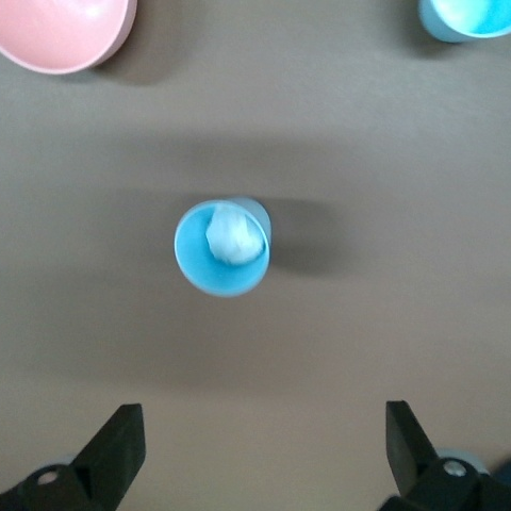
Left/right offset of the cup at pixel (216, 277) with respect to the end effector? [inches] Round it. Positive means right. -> -2
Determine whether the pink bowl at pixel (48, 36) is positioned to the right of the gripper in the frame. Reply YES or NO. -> NO.
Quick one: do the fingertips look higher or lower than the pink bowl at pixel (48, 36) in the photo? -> Lower.
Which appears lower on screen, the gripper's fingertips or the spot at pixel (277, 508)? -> The spot at pixel (277, 508).
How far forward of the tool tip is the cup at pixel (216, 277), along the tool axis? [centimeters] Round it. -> 21
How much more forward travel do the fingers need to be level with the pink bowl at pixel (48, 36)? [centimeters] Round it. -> 21
